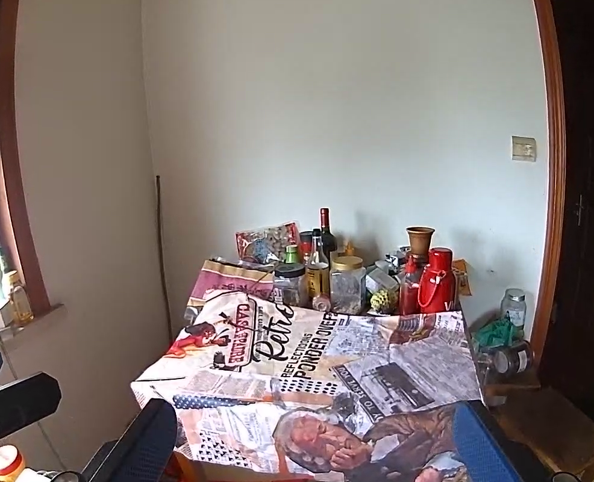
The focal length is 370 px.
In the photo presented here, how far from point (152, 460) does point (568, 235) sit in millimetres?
2460

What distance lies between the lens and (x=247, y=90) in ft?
4.196

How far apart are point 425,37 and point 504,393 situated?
3.977 ft

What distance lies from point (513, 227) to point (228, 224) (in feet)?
3.438

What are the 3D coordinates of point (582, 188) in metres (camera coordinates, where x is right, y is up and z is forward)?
(1.673, 0.397, 1.717)

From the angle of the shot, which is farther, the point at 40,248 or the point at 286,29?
the point at 286,29

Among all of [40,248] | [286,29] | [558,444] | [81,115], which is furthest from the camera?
[286,29]

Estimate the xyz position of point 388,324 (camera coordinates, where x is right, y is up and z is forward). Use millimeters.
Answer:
(247, -220, 958)

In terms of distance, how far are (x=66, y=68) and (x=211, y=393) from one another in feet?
3.681

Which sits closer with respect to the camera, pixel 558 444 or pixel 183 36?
pixel 558 444

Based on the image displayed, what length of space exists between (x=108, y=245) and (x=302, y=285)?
721mm

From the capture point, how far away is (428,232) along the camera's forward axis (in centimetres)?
101.4

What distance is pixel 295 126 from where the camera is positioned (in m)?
1.269

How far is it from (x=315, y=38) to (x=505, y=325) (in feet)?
3.825

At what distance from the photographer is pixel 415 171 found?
119.4 centimetres

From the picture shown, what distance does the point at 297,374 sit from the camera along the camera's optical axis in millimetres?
761

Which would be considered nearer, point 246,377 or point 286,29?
point 246,377

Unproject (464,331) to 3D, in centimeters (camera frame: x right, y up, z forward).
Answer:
(43.5, -22.2, 87.0)

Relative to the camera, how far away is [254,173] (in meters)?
1.348

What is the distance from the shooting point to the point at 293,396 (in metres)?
0.683

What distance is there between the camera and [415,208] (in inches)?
48.18

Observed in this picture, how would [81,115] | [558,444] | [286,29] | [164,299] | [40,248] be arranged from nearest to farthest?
[558,444], [40,248], [81,115], [286,29], [164,299]

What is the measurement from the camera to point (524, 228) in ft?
3.683
